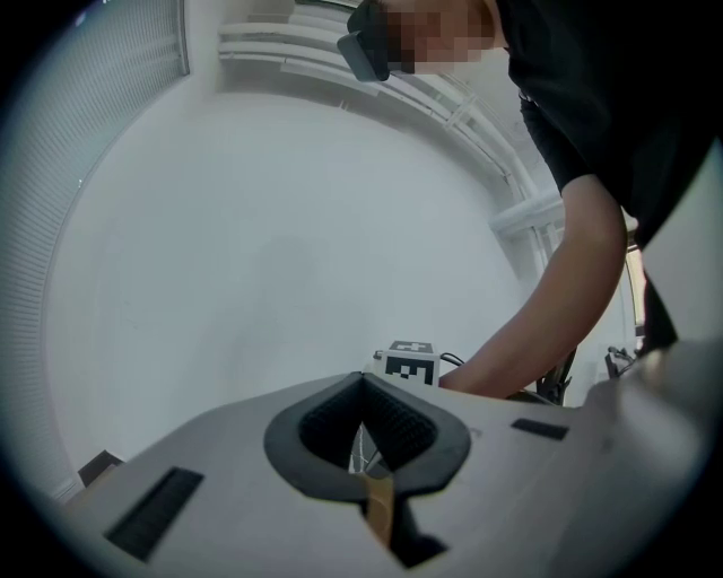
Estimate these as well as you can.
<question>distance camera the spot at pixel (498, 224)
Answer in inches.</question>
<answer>It's roughly 55.5 inches from the lens.</answer>
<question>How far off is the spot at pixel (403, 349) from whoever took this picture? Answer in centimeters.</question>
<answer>The depth is 19.3 centimeters.</answer>
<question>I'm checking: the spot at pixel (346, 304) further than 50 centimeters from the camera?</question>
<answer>yep</answer>
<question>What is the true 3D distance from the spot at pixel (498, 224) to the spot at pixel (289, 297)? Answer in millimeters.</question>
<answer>1989 millimeters or so.</answer>
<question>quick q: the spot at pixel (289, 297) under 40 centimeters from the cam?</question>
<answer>nope</answer>
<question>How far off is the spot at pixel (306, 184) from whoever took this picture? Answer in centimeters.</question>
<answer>Around 79.1 centimeters.</answer>
